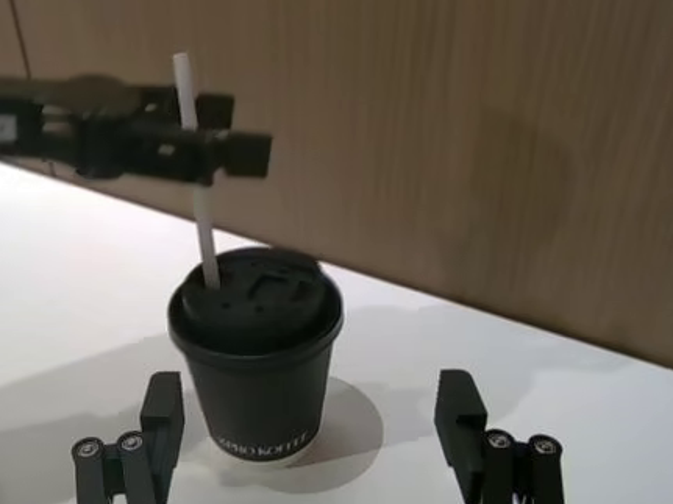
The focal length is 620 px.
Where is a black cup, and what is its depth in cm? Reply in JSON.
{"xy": [256, 336], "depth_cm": 28.3}
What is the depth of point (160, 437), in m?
0.153
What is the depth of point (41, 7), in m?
0.607
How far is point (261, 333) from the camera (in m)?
0.283
